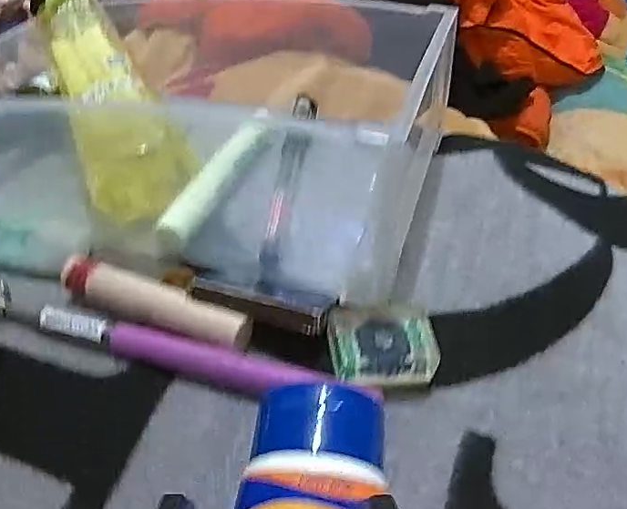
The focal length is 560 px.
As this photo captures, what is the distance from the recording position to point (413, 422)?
0.582ft

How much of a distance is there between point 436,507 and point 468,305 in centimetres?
8.5

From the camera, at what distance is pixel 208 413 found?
0.18 metres

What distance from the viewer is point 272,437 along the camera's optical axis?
11.8cm

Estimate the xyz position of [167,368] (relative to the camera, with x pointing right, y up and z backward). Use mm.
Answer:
(-51, -39, -189)

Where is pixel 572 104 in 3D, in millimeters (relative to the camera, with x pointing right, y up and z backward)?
(349, 218, -694)

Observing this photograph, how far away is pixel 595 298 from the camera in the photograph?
0.21 metres

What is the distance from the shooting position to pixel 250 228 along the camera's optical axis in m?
0.20

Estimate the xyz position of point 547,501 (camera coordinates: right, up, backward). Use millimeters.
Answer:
(76, -74, -155)

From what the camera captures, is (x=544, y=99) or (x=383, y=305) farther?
(x=544, y=99)

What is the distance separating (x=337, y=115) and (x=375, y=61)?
0.137ft

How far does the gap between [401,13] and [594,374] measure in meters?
0.20

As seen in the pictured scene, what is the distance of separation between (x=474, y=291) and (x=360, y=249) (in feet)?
0.19

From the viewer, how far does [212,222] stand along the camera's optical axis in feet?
0.68

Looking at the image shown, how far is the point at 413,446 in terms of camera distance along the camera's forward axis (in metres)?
0.17

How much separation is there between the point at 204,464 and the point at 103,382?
0.05 metres

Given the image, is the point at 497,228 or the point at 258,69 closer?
the point at 497,228

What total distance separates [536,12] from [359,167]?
0.77m

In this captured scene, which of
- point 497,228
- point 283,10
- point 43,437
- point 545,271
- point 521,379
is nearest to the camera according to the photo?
point 43,437

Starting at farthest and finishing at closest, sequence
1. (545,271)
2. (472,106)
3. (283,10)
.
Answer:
(472,106), (283,10), (545,271)

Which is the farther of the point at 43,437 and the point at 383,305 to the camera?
the point at 383,305

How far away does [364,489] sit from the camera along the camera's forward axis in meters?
0.11

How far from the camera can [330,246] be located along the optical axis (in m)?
0.20
